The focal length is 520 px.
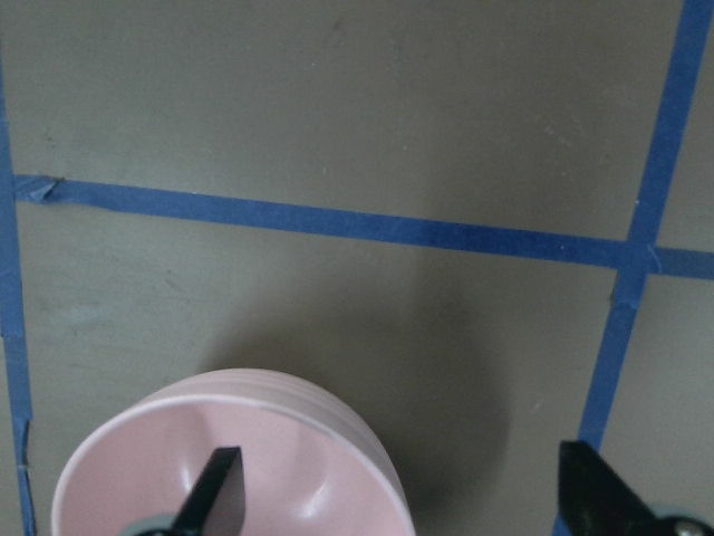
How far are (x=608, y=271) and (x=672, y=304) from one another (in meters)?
0.027

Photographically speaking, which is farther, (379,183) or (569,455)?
(379,183)

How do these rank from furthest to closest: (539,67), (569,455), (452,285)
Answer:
(452,285), (539,67), (569,455)

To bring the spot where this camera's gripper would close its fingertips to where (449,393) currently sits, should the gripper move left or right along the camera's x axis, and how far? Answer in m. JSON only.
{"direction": "right", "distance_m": 0.023}

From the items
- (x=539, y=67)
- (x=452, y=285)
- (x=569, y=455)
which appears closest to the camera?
(x=569, y=455)

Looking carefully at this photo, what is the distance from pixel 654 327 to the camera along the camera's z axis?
0.190 m

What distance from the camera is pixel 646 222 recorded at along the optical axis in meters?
0.180

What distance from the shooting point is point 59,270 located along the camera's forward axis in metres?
0.202

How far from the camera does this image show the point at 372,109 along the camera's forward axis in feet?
0.579

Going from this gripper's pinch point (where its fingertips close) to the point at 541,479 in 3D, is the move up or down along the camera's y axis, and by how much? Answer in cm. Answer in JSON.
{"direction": "down", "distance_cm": 2.8}

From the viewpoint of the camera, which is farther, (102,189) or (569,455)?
(102,189)

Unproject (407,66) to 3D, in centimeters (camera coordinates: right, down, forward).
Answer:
(1.6, -6.7, 17.2)

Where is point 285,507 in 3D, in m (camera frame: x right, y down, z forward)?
(-0.030, 0.098, 0.214)

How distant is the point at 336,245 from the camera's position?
19.0 cm

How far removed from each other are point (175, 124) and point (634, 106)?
15.6cm

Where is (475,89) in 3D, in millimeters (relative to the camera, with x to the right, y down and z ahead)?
(39, -60, 172)

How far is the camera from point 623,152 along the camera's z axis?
17.4 cm

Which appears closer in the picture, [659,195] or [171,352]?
[659,195]

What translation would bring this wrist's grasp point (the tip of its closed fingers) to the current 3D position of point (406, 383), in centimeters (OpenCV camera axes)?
(0.7, -1.3, 4.3)

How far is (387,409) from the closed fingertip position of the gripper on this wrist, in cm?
4.7

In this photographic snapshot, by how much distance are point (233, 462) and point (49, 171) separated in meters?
0.132

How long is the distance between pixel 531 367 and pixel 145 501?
0.157 metres

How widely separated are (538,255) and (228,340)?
12.2cm

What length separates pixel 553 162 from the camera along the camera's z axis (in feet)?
0.579

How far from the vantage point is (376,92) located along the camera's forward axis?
0.573 ft

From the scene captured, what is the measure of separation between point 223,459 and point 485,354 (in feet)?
0.346

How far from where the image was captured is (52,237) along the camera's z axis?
0.650 feet
